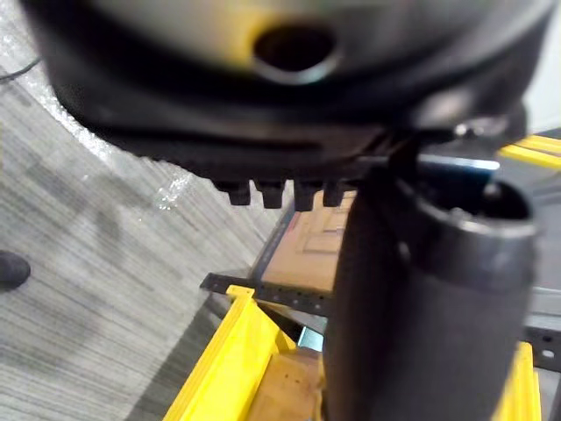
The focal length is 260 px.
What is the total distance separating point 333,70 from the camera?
0.141 feet

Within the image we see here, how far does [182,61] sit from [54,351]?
2.516 feet

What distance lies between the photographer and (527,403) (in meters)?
0.30

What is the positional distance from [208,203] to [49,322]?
1.557ft

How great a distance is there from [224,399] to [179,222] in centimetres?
47.5

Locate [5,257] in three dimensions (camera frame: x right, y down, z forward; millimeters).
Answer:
(-528, 58, 473)

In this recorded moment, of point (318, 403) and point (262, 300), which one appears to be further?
point (262, 300)

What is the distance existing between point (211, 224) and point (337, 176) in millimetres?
839

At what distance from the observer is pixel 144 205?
0.69m

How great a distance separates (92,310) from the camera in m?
0.61

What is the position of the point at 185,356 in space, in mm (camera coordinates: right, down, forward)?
(-324, 398, 798)

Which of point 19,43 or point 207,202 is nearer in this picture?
point 19,43

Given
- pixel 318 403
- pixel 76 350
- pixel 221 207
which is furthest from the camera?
pixel 221 207

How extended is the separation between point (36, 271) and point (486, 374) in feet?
2.43

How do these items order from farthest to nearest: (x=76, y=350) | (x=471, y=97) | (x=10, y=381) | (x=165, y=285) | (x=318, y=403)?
(x=165, y=285), (x=76, y=350), (x=10, y=381), (x=318, y=403), (x=471, y=97)

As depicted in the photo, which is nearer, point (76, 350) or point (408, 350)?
point (408, 350)

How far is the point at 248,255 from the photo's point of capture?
39.40 inches

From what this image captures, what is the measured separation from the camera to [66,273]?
22.32 inches

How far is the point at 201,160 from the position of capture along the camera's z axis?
0.202 feet

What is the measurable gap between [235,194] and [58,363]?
723 mm

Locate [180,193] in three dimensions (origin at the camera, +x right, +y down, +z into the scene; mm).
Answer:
(-331, -96, 773)

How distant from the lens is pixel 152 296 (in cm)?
71.5

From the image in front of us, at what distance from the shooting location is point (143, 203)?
69.0 cm
